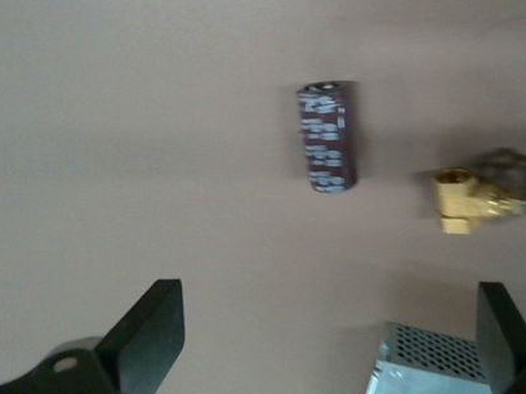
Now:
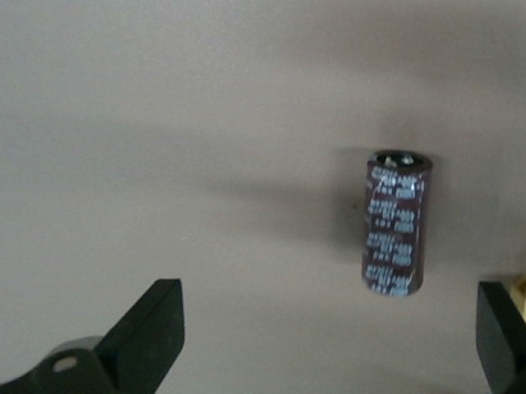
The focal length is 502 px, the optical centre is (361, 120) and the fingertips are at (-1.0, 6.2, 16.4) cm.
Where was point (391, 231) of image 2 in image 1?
[321, 142]
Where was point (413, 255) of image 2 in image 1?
[342, 158]
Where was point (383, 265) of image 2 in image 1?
[321, 170]
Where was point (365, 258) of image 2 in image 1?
[307, 165]
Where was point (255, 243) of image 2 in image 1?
[227, 174]
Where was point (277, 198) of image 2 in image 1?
[237, 134]
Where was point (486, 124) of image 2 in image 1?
[388, 50]
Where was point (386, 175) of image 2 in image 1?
[309, 98]
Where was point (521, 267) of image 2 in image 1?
[440, 162]
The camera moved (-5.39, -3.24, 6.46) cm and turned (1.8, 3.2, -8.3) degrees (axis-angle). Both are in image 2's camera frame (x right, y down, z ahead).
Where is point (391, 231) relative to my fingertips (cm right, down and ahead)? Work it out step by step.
Same point in image 1: (321, 142)
Lens distortion: small
With the camera's turn undone = (321, 142) rotated by (-1.8, -3.2, 8.3) degrees = (289, 150)
Parallax in x = 289 - 391 = -102 px
Pixels from centre = 289 - 361 = -72 px
Depth = (focal length · move right - pixels from centre · move ahead) / parallax = (502 · (-5.39) - (-72) · 6.46) / (-102) = (-2705.78 - (-465.12)) / (-102) = -2240.66 / (-102) = 22.0 cm
Right of the camera = (x - centre x) · depth / focal length = (391 - 361) · 22.0 / 502 = 1.3 cm
Down from the camera = (y - centre y) · depth / focal length = (231 - 120) · 22.0 / 502 = 4.9 cm
Offset = (right, down, depth) - fingertips = (1.3, 4.9, 22.0) - (-1.0, 6.2, 16.4) = (2.3, -1.3, 5.6) cm
Between the fingers? no
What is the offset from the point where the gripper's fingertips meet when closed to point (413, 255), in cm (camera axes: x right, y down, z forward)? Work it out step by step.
Same point in image 1: (342, 158)
Lens distortion: small
With the camera's turn undone = (342, 158) rotated by (-1.8, -3.2, 8.3) degrees = (307, 169)
Parallax in x = 307 - 413 = -106 px
Pixels from centre = 307 - 361 = -54 px
Depth = (focal length · move right - pixels from centre · move ahead) / parallax = (502 · (-5.39) - (-54) · 6.46) / (-106) = (-2705.78 - (-348.84)) / (-106) = -2356.94 / (-106) = 22.2 cm
Right of the camera = (x - centre x) · depth / focal length = (413 - 361) · 22.2 / 502 = 2.3 cm
Down from the camera = (y - centre y) · depth / focal length = (255 - 120) · 22.2 / 502 = 6.0 cm
Offset = (right, down, depth) - fingertips = (2.3, 6.0, 22.2) - (-1.0, 6.2, 16.4) = (3.3, -0.2, 5.8) cm
Between the fingers? no
